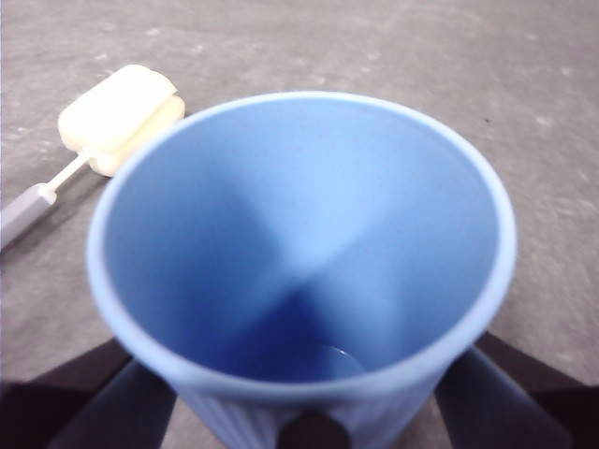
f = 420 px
(1) Depth to point (580, 406), please. Round it.
Solution: 0.08 metres
(2) Of point (402, 253) and point (175, 109), which one is farther from the camera?
Solution: point (175, 109)
(3) Give me the depth of point (400, 19). Round it.
Solution: 0.46 metres
(4) How far does point (400, 19) sit from point (61, 109)? Round it.
Solution: 0.35 metres
(5) What's the distance to point (490, 191) from the camera position? Round it.
Solution: 0.09 metres
(6) Of the two, point (39, 351) and point (61, 109), which one is farther back?
Solution: point (61, 109)
